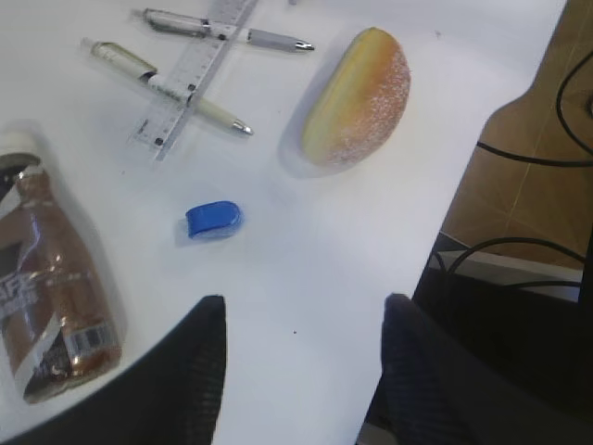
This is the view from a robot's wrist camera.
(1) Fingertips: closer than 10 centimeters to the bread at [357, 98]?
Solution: no
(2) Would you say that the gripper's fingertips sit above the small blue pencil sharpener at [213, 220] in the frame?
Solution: No.
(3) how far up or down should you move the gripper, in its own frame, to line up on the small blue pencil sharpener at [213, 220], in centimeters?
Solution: It's 4.6 centimeters down.
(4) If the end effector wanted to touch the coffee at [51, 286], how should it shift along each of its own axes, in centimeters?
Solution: Shift 14.4 centimeters left, 6.5 centimeters down and 12.8 centimeters forward.
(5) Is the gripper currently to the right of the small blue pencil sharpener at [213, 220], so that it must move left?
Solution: yes
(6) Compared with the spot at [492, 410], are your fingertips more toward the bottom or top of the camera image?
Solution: The fingertips are nearer the top of the camera image than the spot at [492, 410].
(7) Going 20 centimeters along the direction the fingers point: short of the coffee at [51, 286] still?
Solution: no
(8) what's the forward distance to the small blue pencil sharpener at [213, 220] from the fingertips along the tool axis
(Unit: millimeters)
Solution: Something like 183 millimeters.
